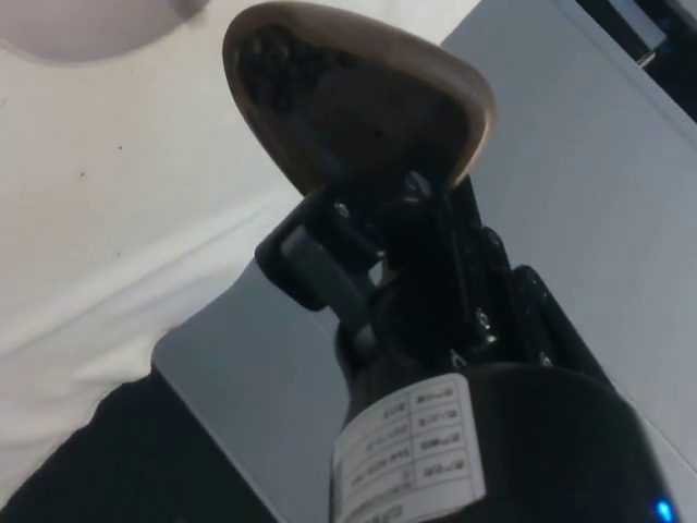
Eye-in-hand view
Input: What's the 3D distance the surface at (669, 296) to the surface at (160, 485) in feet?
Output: 3.5
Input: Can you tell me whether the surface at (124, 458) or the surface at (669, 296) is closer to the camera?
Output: surface at (669, 296)
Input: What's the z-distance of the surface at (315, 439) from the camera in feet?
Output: 4.7
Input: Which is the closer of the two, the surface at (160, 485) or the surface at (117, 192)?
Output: surface at (117, 192)
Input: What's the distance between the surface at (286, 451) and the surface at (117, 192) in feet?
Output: 3.5
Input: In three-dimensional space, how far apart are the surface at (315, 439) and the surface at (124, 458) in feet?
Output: 1.3
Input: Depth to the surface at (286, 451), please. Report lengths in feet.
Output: 4.8
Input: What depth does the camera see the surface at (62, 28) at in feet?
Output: 0.8
